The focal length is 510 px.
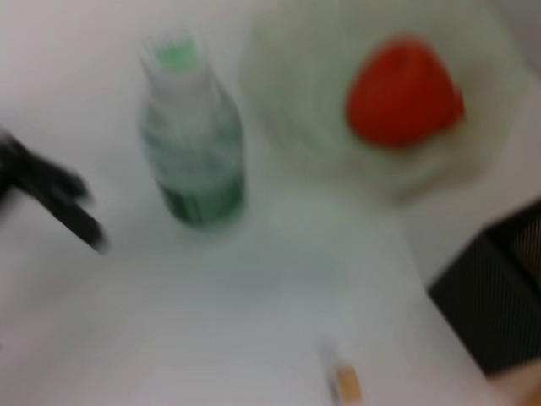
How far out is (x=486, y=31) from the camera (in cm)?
42.4

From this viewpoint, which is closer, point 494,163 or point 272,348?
point 272,348

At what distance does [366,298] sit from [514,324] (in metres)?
0.10

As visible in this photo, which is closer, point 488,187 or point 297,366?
point 297,366

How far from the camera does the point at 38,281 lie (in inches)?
14.27

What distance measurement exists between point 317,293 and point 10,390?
0.680 ft

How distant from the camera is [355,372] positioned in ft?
1.10

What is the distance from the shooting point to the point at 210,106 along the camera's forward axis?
27.5 centimetres

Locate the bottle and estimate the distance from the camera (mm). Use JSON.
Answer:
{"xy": [190, 152], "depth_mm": 281}

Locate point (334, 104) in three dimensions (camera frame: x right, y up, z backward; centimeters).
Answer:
(5.0, 8.6, -44.0)

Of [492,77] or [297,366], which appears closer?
[297,366]

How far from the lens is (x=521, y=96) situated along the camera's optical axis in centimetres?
43.9

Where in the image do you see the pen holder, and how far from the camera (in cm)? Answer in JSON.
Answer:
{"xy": [500, 296], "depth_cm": 27.6}

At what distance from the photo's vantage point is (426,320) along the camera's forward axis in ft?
1.15

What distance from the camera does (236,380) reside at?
1.085 ft

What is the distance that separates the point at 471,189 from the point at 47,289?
1.058 ft

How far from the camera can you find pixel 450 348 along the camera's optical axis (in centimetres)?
34.3

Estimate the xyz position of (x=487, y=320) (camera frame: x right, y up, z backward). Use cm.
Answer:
(12.2, -6.7, -29.8)

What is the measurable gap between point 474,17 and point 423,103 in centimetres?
11.4
